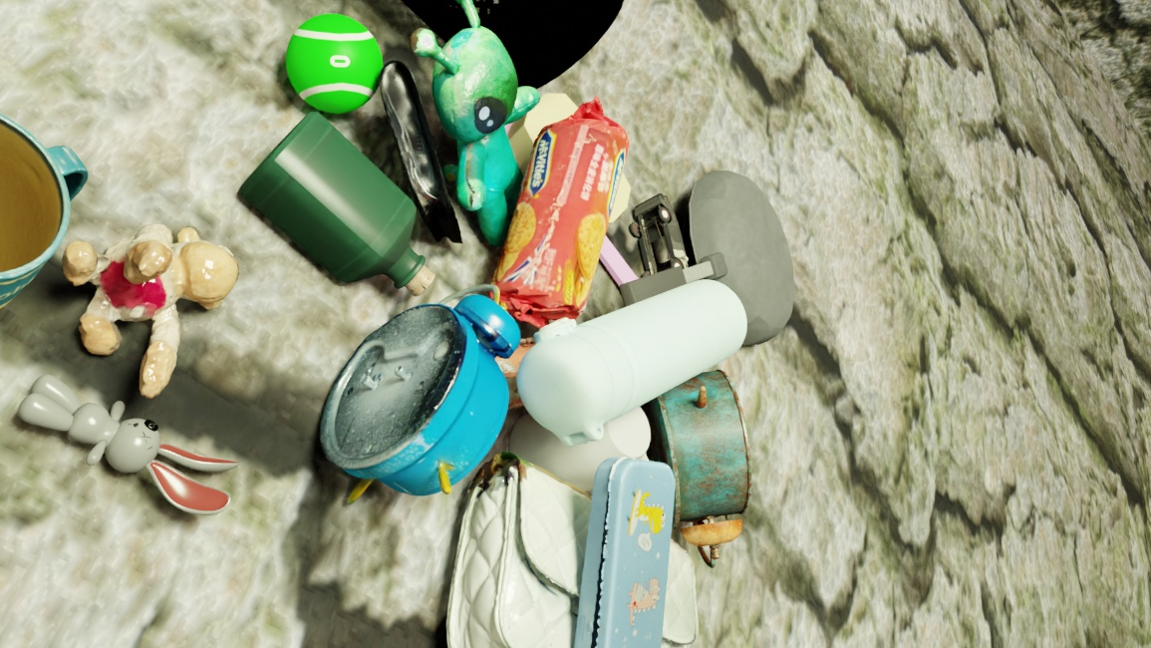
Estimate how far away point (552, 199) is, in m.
0.654
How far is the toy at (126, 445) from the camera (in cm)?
48.3
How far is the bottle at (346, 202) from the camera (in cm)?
60.3
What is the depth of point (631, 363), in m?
0.594
